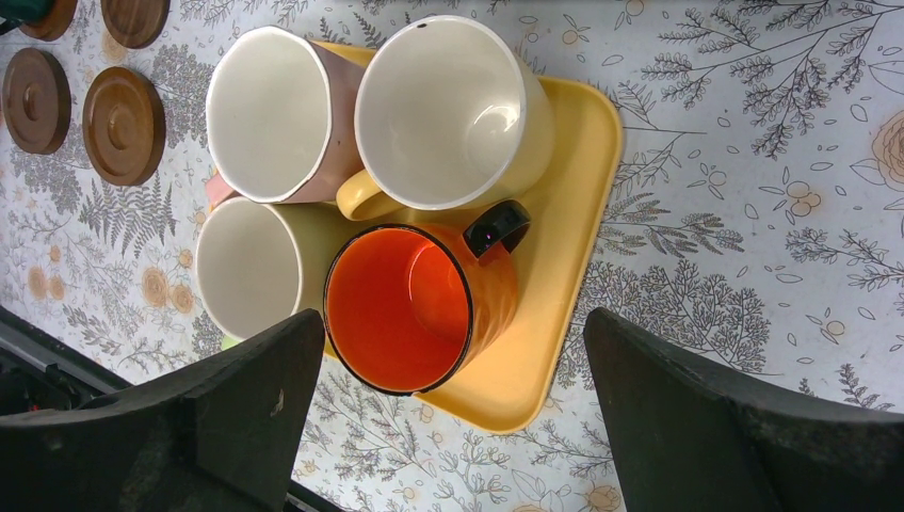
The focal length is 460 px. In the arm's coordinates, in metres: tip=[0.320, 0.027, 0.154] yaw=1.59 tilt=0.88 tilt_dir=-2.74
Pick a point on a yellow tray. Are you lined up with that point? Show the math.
Yellow tray: pixel (494, 394)
Where the gripper would land if lowered straight down: (555, 273)
Offset right in the image ~ -0.040 m
Offset up in the image ~ -0.081 m
Image right, in the arm's axes = (cos(yaw), sin(yaw)) = (cos(1.59), sin(1.59)) = (-0.019, 1.000)
Image up, in the arm's axes = (-sin(yaw), cos(yaw)) = (-1.000, -0.019)
Move = offset right * image right + offset up * image up = -0.040 * (-0.019, 1.000) + (-0.081) * (-1.000, -0.019) = (0.082, -0.038) m
Target = tip + move = (0.320, 0.027) + (0.082, -0.038) = (0.402, -0.011) m
Distance to move = sqrt(0.082**2 + (-0.038)**2) = 0.090 m
Lined up (within 0.02 m)? 0.090 >= 0.02, so no
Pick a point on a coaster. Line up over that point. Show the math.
Coaster: pixel (124, 127)
Where the gripper would land if lowered straight down: (555, 273)
Offset right in the image ~ -0.410 m
Offset up in the image ~ 0.125 m
Image right, in the arm's axes = (cos(yaw), sin(yaw)) = (cos(1.59), sin(1.59)) = (-0.019, 1.000)
Image up, in the arm's axes = (-sin(yaw), cos(yaw)) = (-1.000, -0.019)
Move = offset right * image right + offset up * image up = -0.410 * (-0.019, 1.000) + 0.125 * (-1.000, -0.019) = (-0.117, -0.412) m
Target = tip + move = (0.320, 0.027) + (-0.117, -0.412) = (0.203, -0.385) m
Distance to move = sqrt((-0.117)**2 + (-0.412)**2) = 0.428 m
Lined up already (within 0.02 m)? 0.428 >= 0.02, so no
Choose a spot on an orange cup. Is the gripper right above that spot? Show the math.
Orange cup: pixel (422, 283)
Where the gripper would land if lowered straight down: (555, 273)
Offset right in the image ~ -0.088 m
Offset up in the image ~ -0.008 m
Image right, in the arm's axes = (cos(yaw), sin(yaw)) = (cos(1.59), sin(1.59)) = (-0.019, 1.000)
Image up, in the arm's axes = (-sin(yaw), cos(yaw)) = (-1.000, -0.019)
Move = offset right * image right + offset up * image up = -0.088 * (-0.019, 1.000) + (-0.008) * (-1.000, -0.019) = (0.010, -0.088) m
Target = tip + move = (0.320, 0.027) + (0.010, -0.088) = (0.330, -0.061) m
Distance to move = sqrt(0.010**2 + (-0.088)**2) = 0.089 m
Lined up (within 0.02 m)? 0.089 >= 0.02, so no
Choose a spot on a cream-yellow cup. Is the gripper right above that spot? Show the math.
Cream-yellow cup: pixel (453, 111)
Where the gripper would land if lowered straight down: (555, 273)
Offset right in the image ~ -0.053 m
Offset up in the image ~ 0.096 m
Image right, in the arm's axes = (cos(yaw), sin(yaw)) = (cos(1.59), sin(1.59)) = (-0.019, 1.000)
Image up, in the arm's axes = (-sin(yaw), cos(yaw)) = (-1.000, -0.019)
Move = offset right * image right + offset up * image up = -0.053 * (-0.019, 1.000) + 0.096 * (-1.000, -0.019) = (-0.095, -0.055) m
Target = tip + move = (0.320, 0.027) + (-0.095, -0.055) = (0.225, -0.028) m
Distance to move = sqrt((-0.095)**2 + (-0.055)**2) = 0.110 m
Lined up (within 0.02 m)? 0.110 >= 0.02, so no
